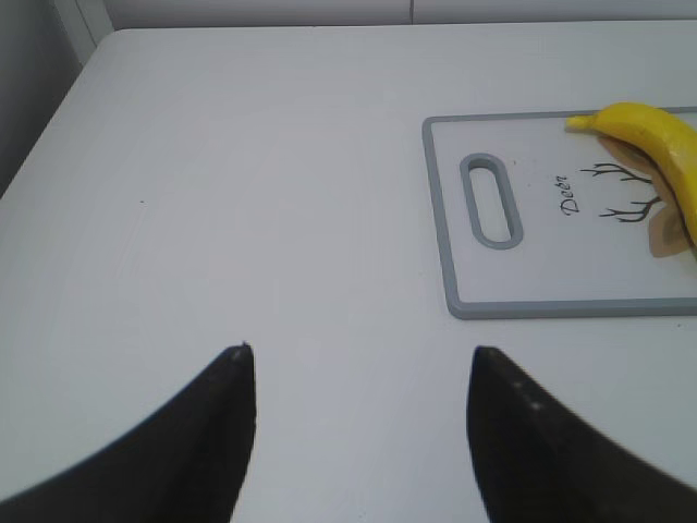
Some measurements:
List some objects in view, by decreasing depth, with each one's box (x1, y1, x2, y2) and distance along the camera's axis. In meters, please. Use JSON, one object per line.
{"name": "yellow banana", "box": [566, 102, 697, 244], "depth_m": 0.446}
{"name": "gray white cutting board", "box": [423, 111, 697, 319], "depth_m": 0.412}

